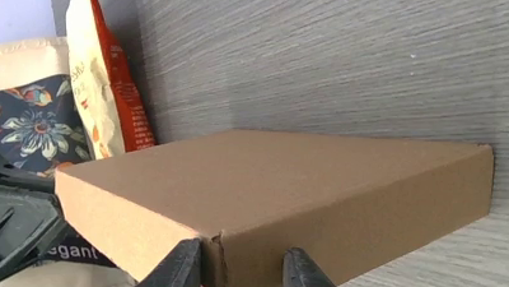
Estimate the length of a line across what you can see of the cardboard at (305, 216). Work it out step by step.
Actual size ≈ 16.3 cm
Opposite edges: (109, 256), (491, 179)
Apparent size = √((491 − 109)² + (256 − 179)²) = 390 px
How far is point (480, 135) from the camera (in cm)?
20.8
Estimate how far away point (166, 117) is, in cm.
46.5
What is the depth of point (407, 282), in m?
0.254
